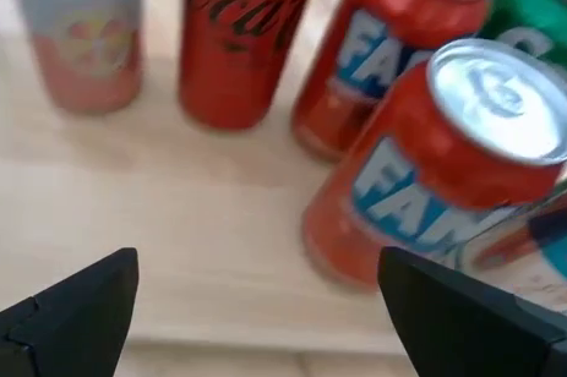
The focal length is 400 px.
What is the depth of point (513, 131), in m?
0.124
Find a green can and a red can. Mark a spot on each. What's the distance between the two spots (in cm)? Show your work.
Green can: at (556, 6), depth ≈ 17.7 cm
Red can: at (244, 3), depth ≈ 17.6 cm
Offset in the image plane ≈ 14.1 cm
Depth offset = 17.7 - 17.6 = 0.1 cm
Distance = √(offset in the image plane² + depth offset²) = √(14.1² + 0.1²) = 14.1 cm
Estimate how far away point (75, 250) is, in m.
0.205
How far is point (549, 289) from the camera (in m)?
0.174
